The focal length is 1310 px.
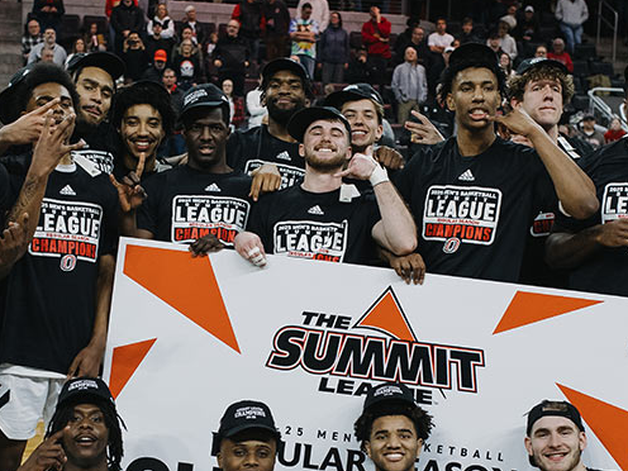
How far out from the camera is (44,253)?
541 cm

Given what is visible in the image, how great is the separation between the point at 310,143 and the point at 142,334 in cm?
109

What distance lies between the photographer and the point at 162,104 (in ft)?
19.3

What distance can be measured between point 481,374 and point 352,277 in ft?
2.22

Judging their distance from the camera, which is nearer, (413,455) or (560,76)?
(413,455)

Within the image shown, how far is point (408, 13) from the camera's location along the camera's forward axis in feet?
70.3

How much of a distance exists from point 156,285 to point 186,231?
32 cm

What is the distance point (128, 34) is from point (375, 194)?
11659 millimetres

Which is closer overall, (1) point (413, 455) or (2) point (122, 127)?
(1) point (413, 455)

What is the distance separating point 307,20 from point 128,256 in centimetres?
1352

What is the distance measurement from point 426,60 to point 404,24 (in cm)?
209

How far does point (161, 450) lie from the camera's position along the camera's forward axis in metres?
5.53

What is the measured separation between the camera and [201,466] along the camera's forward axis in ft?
18.1

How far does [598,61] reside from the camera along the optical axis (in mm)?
22200

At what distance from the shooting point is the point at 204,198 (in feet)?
19.1

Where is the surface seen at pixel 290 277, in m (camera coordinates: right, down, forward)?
(-0.10, 0.18, 5.60)

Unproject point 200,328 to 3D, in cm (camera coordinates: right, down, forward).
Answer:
(-49, 40, 560)

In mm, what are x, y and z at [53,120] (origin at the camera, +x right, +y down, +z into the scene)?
(-995, -436, 5040)

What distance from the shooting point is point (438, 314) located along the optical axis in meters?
5.51

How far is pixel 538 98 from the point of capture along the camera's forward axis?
568 cm
